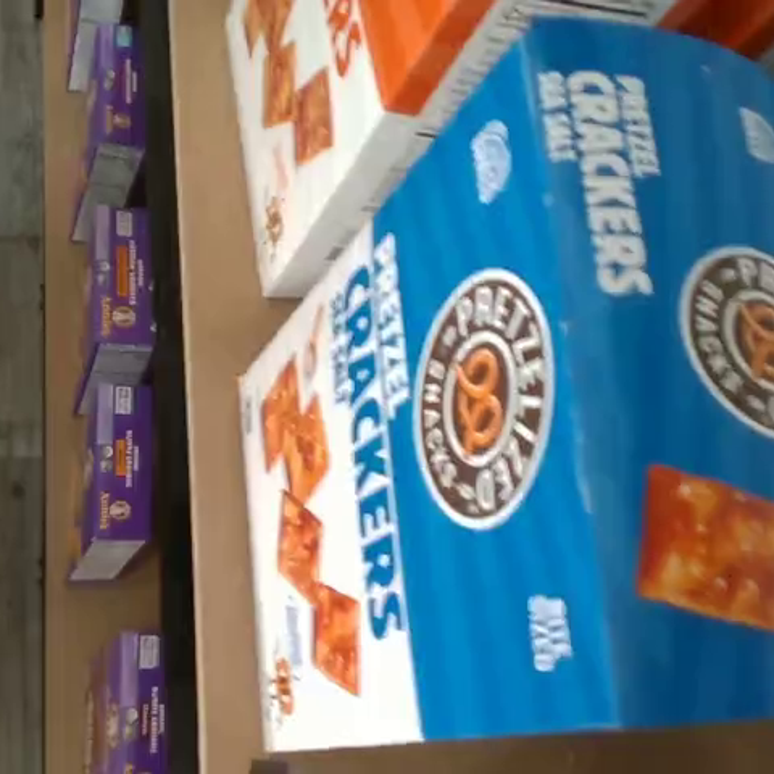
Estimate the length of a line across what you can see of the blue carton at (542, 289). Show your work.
Actual size ≈ 13.7 cm
Edge pixels: (525, 37), (574, 728)
Size in the image = sqrt((574 - 525)^2 + (728 - 37)^2) = 693 px
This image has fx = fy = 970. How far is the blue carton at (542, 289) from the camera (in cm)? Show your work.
Distance from the camera = focal length * actual size / size in the image = 970 * 13.7 / 693 = 19.2 cm
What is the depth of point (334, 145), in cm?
32.4
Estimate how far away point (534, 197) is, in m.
0.20
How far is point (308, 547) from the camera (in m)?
0.30
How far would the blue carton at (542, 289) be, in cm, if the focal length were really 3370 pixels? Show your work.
Distance from the camera = focal length * actual size / size in the image = 3370 * 13.7 / 693 = 66.6 cm
